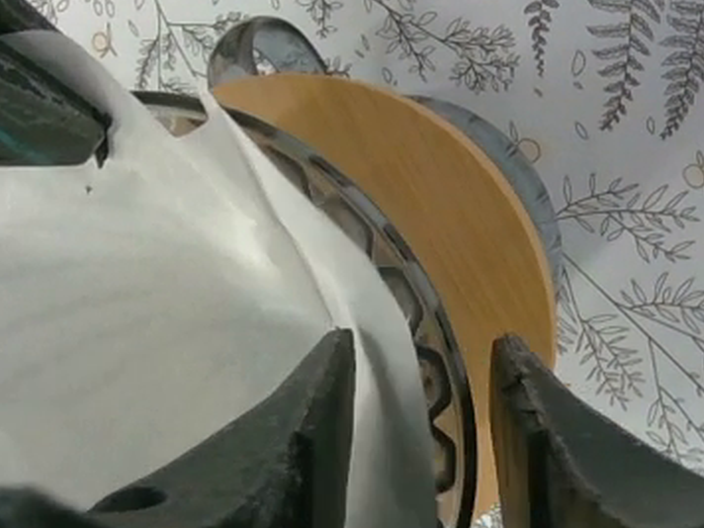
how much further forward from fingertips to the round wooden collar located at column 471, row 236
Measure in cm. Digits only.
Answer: 3.0
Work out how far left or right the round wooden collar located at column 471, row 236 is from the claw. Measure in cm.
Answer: right: 1.1
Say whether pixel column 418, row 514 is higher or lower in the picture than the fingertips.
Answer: lower
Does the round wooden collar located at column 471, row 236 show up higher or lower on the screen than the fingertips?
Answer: higher
